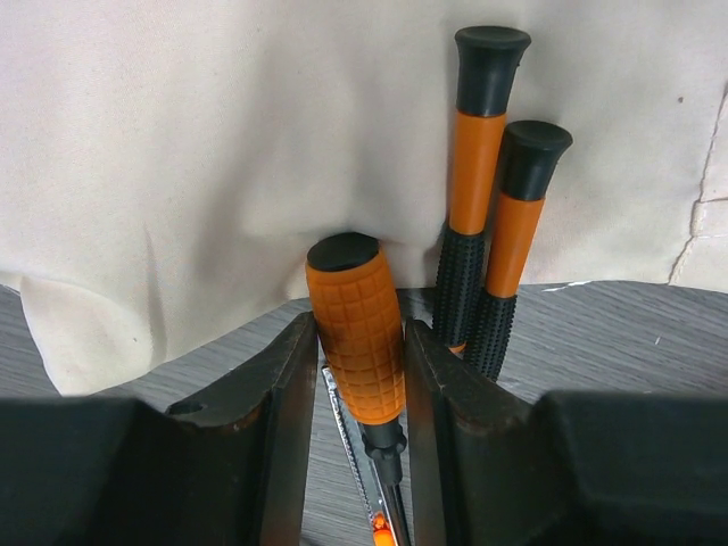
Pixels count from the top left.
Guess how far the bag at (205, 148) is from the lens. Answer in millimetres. That's 102 millimetres.
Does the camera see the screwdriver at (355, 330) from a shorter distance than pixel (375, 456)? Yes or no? yes
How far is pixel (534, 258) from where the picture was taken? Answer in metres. The camera is 0.138 metres from pixel (534, 258).
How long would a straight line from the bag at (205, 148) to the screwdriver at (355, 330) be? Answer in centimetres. About 6.3 centimetres apart.
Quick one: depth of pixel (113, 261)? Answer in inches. About 4.4 inches.
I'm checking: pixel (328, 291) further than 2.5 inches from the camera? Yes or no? yes
